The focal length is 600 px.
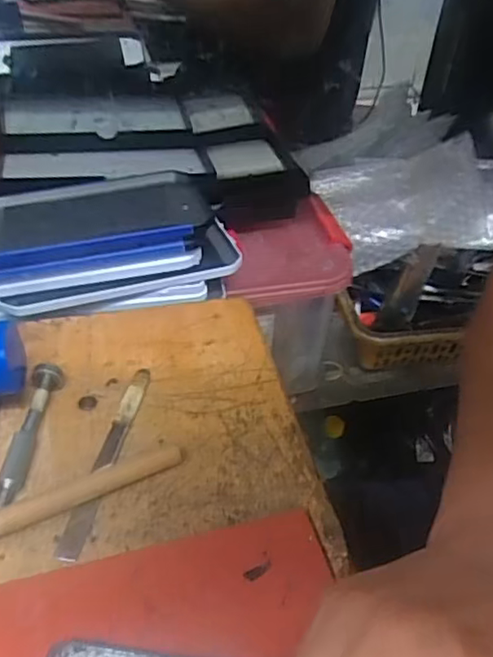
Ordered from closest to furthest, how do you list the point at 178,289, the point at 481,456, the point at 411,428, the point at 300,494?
the point at 481,456, the point at 300,494, the point at 178,289, the point at 411,428

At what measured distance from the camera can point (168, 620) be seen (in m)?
0.252

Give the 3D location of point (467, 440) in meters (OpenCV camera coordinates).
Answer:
(0.105, 0.054, 0.276)

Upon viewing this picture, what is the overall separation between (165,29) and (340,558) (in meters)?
0.436

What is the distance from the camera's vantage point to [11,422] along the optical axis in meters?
0.343

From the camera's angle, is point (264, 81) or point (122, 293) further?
point (264, 81)

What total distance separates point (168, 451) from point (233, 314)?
0.133m

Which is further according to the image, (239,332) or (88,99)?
(88,99)

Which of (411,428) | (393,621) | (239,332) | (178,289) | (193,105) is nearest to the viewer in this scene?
(393,621)

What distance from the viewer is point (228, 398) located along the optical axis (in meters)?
0.361

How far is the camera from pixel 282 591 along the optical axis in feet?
0.865

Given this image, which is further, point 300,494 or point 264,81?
point 264,81

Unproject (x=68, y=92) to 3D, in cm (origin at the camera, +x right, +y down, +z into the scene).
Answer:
(-17.2, -22.6, 62.3)

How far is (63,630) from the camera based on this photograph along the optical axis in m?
0.247

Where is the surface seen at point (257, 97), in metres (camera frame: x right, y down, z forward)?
(0.012, -0.229, 0.632)

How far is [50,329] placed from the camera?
40.3 cm

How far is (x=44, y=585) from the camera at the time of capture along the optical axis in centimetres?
26.3

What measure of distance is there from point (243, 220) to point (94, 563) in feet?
1.162

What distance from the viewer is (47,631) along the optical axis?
24.6 cm

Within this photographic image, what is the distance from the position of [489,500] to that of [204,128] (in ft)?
1.565

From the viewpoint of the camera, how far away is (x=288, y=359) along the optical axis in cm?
56.9

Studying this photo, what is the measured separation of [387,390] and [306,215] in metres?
0.199

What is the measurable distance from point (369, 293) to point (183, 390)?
1.205 feet
